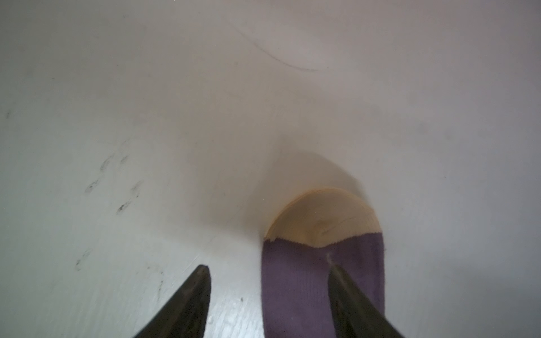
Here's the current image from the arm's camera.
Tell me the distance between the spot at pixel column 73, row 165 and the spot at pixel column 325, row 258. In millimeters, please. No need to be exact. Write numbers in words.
one hundred eighty millimetres
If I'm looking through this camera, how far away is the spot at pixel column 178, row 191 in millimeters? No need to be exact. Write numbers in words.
one hundred twenty-nine millimetres
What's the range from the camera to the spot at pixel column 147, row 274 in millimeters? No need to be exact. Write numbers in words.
one hundred twenty-five millimetres
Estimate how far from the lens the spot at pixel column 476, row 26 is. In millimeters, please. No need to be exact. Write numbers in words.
one hundred forty-six millimetres
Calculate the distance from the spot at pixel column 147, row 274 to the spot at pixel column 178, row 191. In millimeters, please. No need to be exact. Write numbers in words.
fifty-five millimetres
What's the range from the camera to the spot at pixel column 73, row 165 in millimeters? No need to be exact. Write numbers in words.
one hundred twenty-six millimetres
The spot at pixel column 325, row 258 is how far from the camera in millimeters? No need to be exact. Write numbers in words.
one hundred twenty-eight millimetres
